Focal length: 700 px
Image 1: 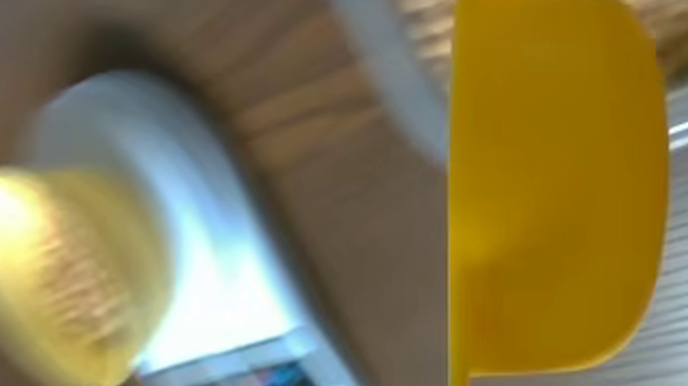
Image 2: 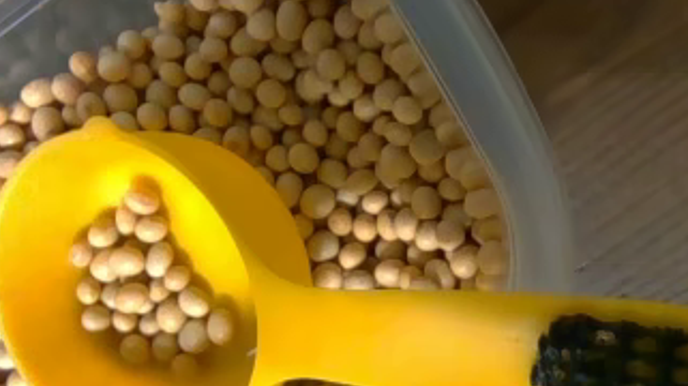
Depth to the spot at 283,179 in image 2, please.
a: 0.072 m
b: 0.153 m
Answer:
b
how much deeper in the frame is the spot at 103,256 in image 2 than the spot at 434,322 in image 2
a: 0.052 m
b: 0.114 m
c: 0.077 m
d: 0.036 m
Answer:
a
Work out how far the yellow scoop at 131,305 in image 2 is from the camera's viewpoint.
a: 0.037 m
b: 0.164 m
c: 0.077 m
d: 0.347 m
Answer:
b
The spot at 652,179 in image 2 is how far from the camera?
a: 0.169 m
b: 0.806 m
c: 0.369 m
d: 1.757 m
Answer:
a
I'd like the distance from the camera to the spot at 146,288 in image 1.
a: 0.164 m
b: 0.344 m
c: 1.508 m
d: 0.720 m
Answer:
b
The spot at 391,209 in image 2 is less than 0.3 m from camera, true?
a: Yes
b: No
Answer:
a
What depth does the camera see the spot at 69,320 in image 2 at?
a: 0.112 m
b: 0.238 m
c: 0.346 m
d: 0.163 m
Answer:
d
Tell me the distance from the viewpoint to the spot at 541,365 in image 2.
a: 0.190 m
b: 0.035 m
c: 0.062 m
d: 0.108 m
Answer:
d
